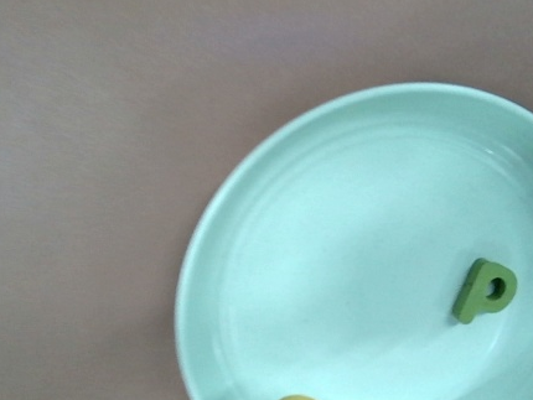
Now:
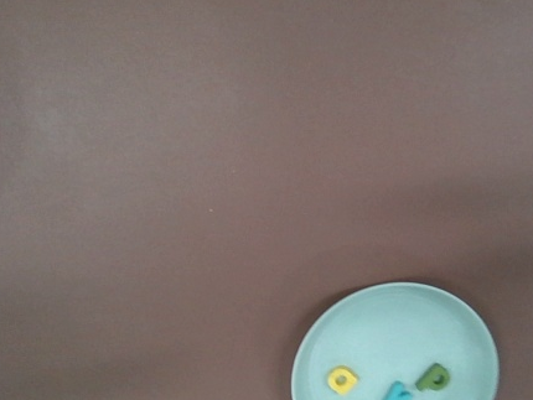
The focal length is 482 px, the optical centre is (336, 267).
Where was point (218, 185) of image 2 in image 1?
out of view
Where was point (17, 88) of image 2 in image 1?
out of view
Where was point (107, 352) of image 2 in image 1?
out of view
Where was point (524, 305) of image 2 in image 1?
out of view
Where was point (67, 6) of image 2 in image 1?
out of view
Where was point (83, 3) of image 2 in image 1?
out of view
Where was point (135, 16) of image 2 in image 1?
out of view
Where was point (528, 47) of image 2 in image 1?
out of view
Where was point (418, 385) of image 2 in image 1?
[457, 314]
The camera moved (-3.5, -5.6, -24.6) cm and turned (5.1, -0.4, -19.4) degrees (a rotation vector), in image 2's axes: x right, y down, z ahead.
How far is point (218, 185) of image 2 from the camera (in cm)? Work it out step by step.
Match in image 1: out of view, so can't triangulate
Depth by eye ≈ 42.1 cm
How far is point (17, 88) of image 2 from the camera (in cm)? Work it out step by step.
Match in image 1: out of view, so can't triangulate
Depth by eye ≈ 39.1 cm
